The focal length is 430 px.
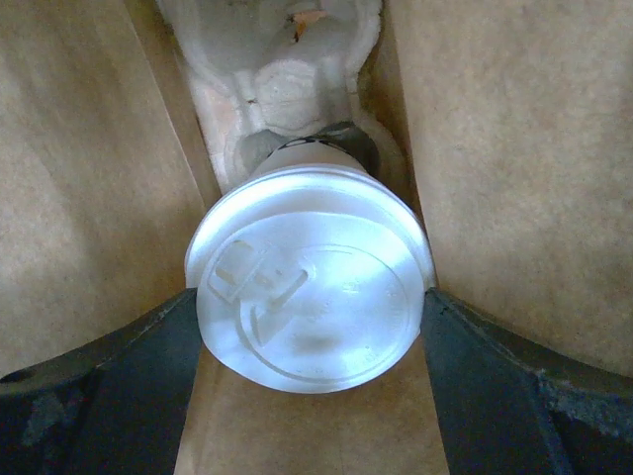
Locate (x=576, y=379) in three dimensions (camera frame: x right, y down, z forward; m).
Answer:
(0.043, 0.024, 0.071)

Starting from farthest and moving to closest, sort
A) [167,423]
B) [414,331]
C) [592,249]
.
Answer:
1. [414,331]
2. [167,423]
3. [592,249]

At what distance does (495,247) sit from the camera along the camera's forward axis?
0.105 metres

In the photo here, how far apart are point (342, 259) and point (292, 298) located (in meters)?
0.020

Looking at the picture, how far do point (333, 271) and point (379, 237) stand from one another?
1.7 centimetres

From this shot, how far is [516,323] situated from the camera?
105 millimetres

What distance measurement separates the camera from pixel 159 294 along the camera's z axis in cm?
15.1

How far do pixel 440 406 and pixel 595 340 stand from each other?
4.8cm

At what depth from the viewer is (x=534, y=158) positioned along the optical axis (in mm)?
91

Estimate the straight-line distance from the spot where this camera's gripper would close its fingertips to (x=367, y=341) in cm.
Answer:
2.6

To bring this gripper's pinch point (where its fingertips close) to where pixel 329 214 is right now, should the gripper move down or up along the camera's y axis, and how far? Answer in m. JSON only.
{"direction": "up", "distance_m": 0.026}

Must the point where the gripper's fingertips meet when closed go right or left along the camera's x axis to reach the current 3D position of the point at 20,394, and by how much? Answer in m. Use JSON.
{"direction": "left", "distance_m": 0.038}

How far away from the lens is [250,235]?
123 mm

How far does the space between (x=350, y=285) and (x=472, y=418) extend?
4.8 cm

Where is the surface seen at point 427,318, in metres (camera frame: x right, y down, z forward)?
(0.036, 0.026, 0.137)

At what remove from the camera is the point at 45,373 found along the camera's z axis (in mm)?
76

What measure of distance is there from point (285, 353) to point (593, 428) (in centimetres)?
9.3

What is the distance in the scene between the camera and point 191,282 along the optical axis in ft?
0.433

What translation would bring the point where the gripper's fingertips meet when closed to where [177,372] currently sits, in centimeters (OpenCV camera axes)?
(-3.7, 1.7, -3.1)

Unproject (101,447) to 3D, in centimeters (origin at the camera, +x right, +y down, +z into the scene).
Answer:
(-3.9, 3.8, 7.6)

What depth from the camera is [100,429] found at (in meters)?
0.076

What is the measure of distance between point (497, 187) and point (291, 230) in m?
0.055

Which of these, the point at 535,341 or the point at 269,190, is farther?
the point at 269,190

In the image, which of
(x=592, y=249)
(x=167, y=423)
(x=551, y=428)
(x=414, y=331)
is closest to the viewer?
(x=551, y=428)

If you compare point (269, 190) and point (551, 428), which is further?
point (269, 190)

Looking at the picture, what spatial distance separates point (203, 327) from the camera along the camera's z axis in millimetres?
134

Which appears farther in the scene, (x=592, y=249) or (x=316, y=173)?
(x=316, y=173)
